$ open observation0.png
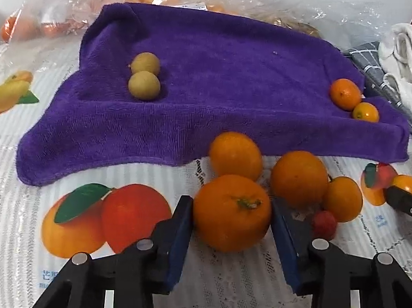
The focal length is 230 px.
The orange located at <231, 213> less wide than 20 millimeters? Nope.
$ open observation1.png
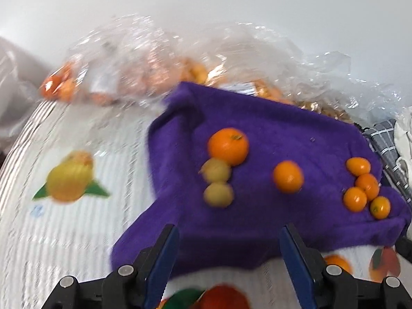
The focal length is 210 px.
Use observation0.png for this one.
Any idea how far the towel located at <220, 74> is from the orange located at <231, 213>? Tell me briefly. Best guess: 161 millimeters.
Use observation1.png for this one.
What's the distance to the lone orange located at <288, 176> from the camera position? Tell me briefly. It's roughly 224 millimeters from the lens.
